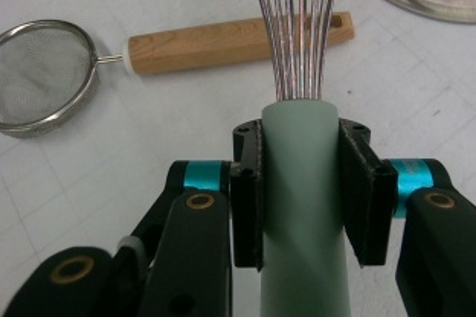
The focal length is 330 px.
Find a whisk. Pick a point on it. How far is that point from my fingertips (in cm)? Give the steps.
Where the fingertips would meet: pixel (289, 160), depth: about 11.2 cm
Whisk: pixel (307, 197), depth: about 8.2 cm
Ahead = object depth - fingertip depth = 8.2 - 11.2 = -3.0 cm
Right of the fingertips: about 0.2 cm
Down from the fingertips: about 0.7 cm
Total distance = sqrt(ahead^2 + right^2 + down^2) = sqrt((-3.0)^2 + 0.2^2 + 0.7^2) = 3.1 cm
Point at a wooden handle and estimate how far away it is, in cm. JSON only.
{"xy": [225, 43], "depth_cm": 16.8}
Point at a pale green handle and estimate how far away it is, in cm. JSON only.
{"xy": [305, 290], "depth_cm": 8.0}
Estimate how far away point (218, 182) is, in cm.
7.7
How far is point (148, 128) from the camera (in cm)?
17.4
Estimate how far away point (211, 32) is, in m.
0.170
